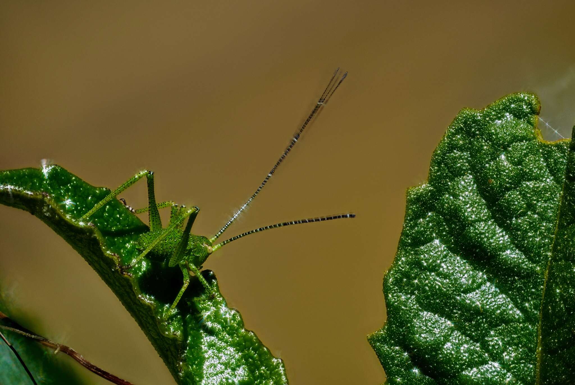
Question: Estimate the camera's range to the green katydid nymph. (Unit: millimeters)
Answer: I'd estimate 57 mm.

